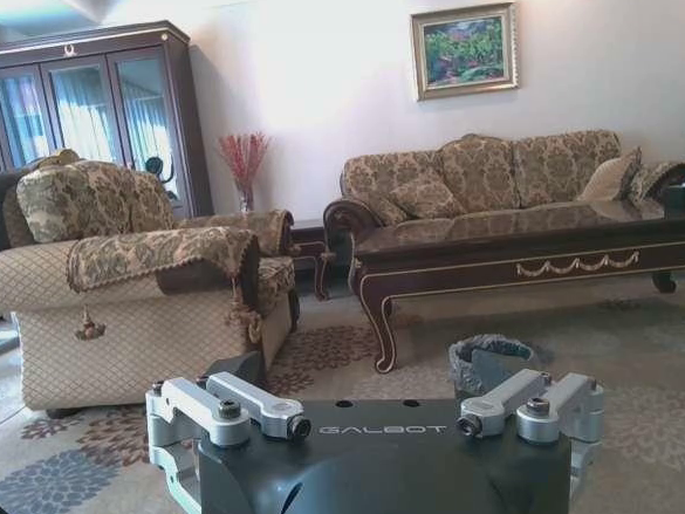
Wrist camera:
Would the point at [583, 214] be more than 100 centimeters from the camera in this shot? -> Yes.
